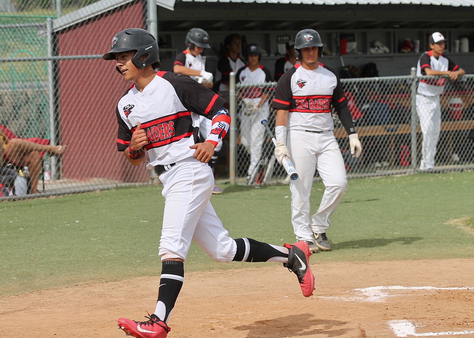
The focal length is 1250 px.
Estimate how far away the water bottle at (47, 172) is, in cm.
2084.4
